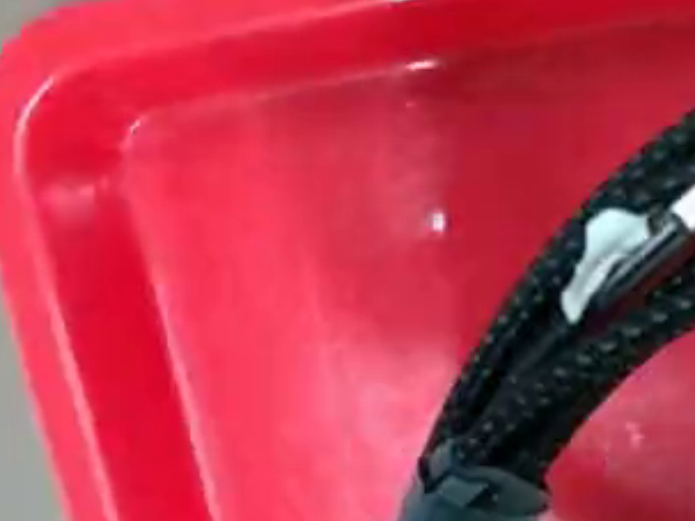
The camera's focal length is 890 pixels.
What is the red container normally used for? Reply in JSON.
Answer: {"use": "holding and carrying items"}
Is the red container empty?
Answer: No, there is something black in it.
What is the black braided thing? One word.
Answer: Cable
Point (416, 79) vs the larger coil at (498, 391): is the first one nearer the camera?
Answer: no
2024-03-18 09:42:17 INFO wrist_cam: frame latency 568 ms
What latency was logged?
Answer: 568 ms
